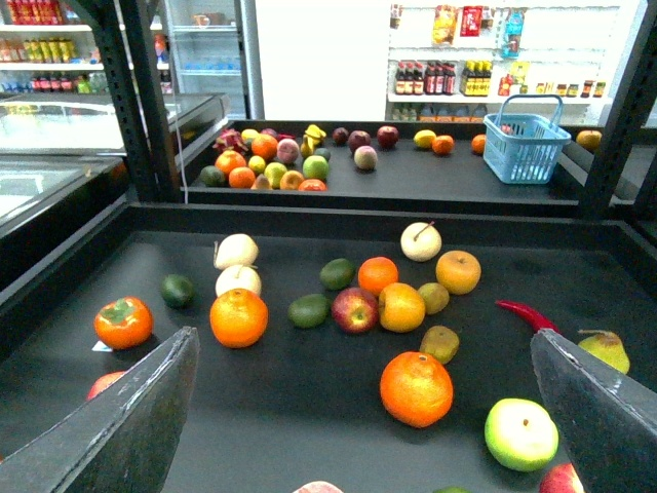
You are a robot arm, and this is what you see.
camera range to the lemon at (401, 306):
0.707 metres
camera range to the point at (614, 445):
0.075 metres
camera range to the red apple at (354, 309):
0.708 metres
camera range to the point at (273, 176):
1.276 metres
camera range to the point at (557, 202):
1.041 metres
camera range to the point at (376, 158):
1.418 metres
